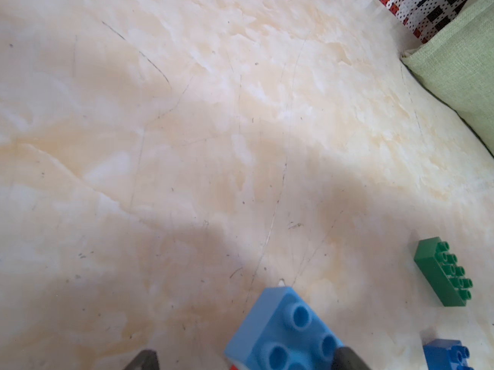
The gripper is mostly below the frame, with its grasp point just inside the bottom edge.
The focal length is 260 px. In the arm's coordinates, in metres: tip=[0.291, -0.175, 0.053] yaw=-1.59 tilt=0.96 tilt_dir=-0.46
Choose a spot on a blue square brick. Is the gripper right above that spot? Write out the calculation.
Blue square brick: pixel (445, 353)
Spot straight below the gripper: (243, 362)
Offset right in the image ~ 0.221 m
Offset up in the image ~ -0.011 m, after correcting for the viewing angle (in raw pixels, the point is above the landing spot)
Image right, in the arm's axes = (cos(yaw), sin(yaw)) = (cos(-1.59), sin(-1.59)) = (-0.019, -1.000)
Image up, in the arm's axes = (-sin(yaw), cos(yaw)) = (1.000, -0.019)
Move = offset right * image right + offset up * image up = 0.221 * (-0.019, -1.000) + (-0.011) * (1.000, -0.019) = (-0.015, -0.221) m
Goal = tip + move = (0.291, -0.175) + (-0.015, -0.221) = (0.276, -0.396) m
Distance to move = sqrt((-0.015)**2 + (-0.221)**2) = 0.222 m
Lined up (within 0.02 m)? 0.222 >= 0.02, so no
